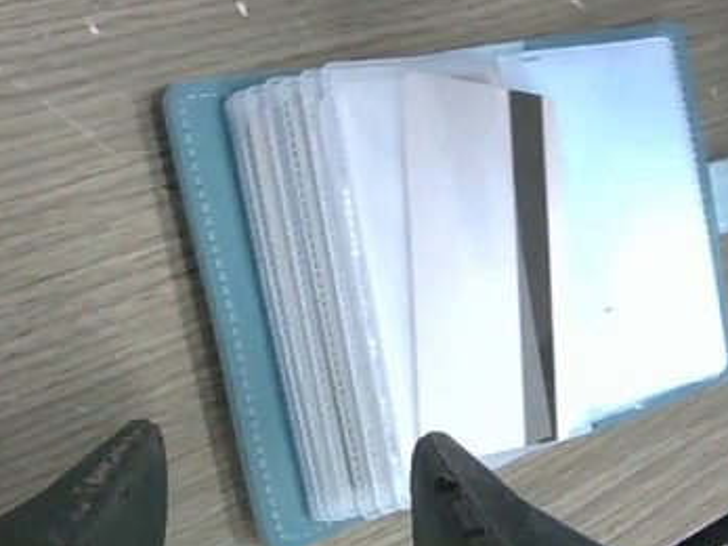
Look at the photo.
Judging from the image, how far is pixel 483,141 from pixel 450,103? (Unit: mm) I get 13 mm.
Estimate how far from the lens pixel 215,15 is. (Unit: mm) Pixel 215,15 sits about 201 mm away.
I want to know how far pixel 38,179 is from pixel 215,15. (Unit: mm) It's about 54 mm.
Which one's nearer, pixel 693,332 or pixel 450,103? I'd say pixel 450,103.
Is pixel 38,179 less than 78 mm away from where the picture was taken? no
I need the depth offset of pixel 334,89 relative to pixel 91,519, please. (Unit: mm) Pixel 334,89 is 95 mm farther back.
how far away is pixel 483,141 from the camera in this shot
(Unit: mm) It's roughly 216 mm from the lens.
